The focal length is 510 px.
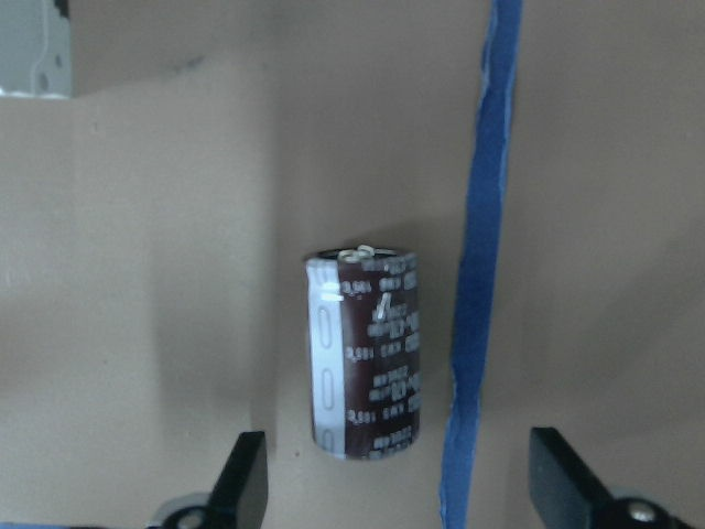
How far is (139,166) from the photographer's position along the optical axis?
5.61 inches

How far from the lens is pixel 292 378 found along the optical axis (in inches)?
6.07

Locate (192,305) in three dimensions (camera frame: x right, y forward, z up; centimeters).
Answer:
(-4.8, 15.0, -1.2)

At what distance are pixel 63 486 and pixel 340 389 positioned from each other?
0.331 ft

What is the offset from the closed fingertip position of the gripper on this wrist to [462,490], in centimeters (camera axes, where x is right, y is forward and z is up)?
(2.1, 0.1, -1.4)

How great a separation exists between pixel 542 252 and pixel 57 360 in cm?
14.7

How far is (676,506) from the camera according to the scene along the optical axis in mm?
165

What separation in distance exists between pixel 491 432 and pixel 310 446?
0.057 meters

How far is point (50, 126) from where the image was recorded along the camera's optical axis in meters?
0.140

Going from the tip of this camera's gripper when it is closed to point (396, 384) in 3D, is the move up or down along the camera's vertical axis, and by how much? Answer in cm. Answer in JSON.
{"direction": "up", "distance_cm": 2.9}

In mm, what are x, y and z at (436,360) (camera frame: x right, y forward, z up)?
(24, 155, -30)

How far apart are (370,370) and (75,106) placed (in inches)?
4.22

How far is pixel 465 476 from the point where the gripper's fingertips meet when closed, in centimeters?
2.4

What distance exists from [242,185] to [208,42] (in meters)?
0.039

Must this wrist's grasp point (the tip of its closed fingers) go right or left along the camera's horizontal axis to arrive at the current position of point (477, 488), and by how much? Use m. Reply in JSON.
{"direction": "right", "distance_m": 0.026}

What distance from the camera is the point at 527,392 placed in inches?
6.19

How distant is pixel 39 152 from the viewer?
14.1 cm

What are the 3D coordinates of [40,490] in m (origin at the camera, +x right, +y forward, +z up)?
(-0.099, 0.158, -0.071)

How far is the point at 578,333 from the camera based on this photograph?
155mm

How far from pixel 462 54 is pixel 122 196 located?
103mm

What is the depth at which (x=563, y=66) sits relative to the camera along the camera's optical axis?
0.142 m

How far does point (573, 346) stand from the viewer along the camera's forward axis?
15.5cm
